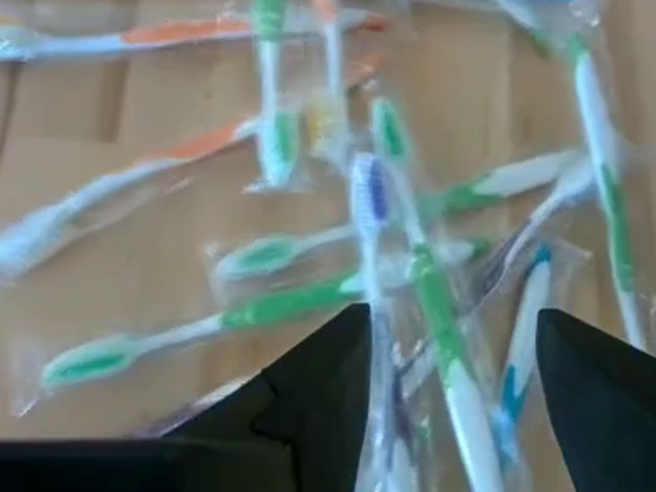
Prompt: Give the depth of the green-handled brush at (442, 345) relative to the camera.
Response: 23 centimeters

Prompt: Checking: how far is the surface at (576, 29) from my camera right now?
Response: 27 centimeters

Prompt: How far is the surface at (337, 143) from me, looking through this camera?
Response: 24 centimeters

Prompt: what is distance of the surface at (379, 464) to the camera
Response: 22 centimeters

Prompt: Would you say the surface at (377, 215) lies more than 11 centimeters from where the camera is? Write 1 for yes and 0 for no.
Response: 1

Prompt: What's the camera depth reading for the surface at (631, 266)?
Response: 24 centimeters

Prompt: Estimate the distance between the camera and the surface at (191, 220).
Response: 24 centimeters

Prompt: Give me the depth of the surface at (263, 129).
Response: 25 centimeters

